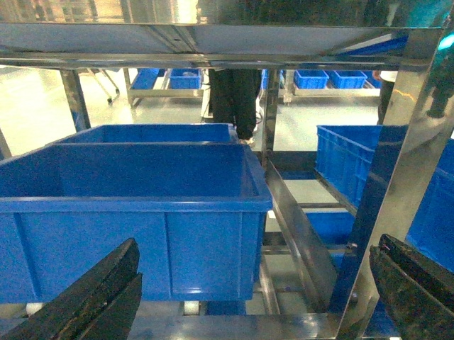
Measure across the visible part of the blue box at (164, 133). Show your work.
Actual span ≈ 48.6 cm
Edge pixels: (74, 133), (235, 133)
Span in the image = 235 − 74 = 161 px
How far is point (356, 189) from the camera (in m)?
0.742
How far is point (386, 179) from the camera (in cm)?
26.5
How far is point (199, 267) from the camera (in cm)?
40.4
